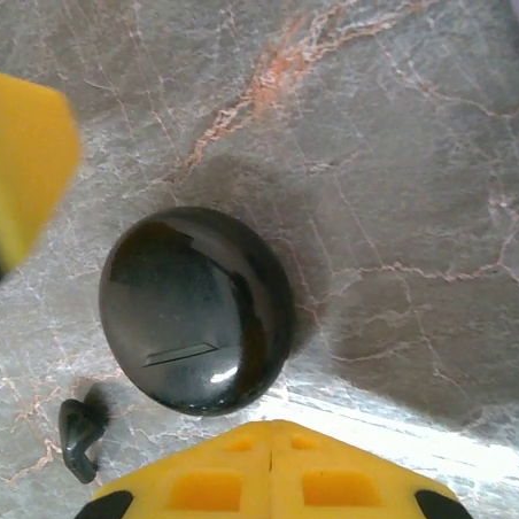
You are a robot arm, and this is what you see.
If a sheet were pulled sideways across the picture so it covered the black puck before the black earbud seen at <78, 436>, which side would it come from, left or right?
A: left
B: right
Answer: B
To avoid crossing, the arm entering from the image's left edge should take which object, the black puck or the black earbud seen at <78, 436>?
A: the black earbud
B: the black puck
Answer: A
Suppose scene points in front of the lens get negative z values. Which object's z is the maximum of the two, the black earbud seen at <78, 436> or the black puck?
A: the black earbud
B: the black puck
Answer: B
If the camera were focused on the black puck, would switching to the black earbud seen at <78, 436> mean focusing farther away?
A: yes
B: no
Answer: A
